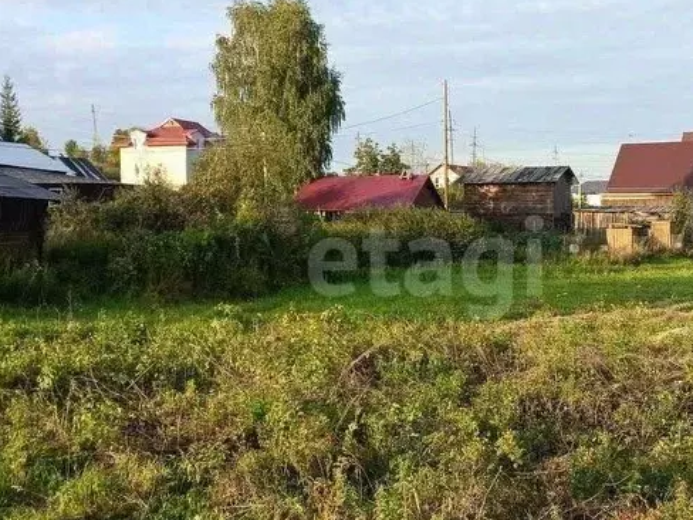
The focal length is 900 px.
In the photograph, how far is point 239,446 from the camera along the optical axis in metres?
6.14

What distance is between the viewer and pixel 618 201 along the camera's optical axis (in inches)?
1772

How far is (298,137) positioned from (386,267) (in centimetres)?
1626

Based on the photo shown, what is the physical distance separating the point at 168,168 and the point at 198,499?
5127cm

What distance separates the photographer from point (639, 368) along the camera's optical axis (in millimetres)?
7513

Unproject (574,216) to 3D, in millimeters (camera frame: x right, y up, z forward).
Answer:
(9158, 1742, 35327)

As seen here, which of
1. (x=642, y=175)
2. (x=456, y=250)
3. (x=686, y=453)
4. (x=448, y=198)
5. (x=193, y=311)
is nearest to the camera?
(x=686, y=453)

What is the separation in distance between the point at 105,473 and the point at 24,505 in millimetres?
494

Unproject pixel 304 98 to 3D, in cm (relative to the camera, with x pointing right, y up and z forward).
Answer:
(-164, 653, 3667)

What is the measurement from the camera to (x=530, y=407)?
6.69 m

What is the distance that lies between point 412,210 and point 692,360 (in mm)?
16978

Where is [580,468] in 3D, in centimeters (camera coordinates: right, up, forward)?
(140, -124, 525)

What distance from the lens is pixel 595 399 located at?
21.8ft

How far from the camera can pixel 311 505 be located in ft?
16.4

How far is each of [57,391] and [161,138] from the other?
49.9 meters

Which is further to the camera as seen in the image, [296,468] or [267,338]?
[267,338]

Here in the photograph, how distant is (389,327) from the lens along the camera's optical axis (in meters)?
10.1

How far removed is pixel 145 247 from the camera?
51.5ft

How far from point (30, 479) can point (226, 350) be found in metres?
3.16

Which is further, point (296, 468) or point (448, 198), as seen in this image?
point (448, 198)

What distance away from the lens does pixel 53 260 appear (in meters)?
15.9

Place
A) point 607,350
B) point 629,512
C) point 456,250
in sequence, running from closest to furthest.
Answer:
1. point 629,512
2. point 607,350
3. point 456,250

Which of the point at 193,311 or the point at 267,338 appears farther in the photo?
the point at 193,311
